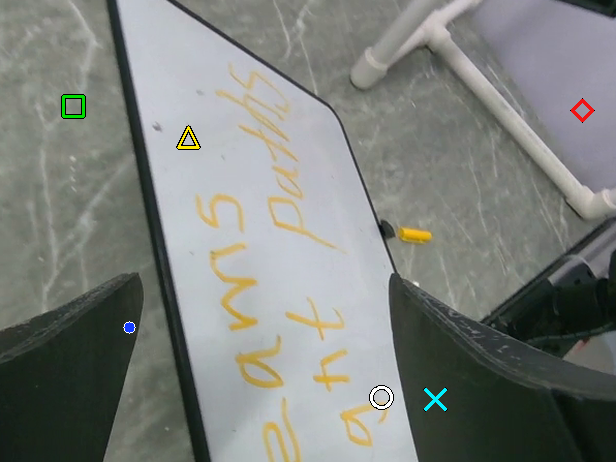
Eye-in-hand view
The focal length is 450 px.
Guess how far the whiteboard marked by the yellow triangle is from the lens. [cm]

Roughly 26.2 centimetres

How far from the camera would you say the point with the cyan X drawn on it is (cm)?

Roughly 10.4 centimetres

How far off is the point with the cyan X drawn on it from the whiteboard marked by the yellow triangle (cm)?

Roughly 21.0 centimetres

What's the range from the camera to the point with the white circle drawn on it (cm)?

Roughly 32.0 centimetres

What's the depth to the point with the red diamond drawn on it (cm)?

Roughly 75.1 centimetres

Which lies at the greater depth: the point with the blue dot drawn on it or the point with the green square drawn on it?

The point with the green square drawn on it

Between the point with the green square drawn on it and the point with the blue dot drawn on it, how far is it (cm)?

Roughly 34.1 centimetres

